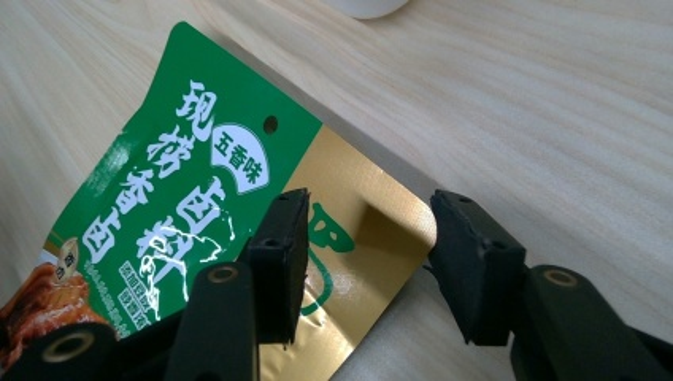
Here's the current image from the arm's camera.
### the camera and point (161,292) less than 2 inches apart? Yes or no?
No

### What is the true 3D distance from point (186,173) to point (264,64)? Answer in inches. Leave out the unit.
2.5

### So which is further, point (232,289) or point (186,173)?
point (186,173)

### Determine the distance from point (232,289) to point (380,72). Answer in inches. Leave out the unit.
4.4

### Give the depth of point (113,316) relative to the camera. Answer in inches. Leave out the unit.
6.1

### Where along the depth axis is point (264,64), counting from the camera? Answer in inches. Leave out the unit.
6.6

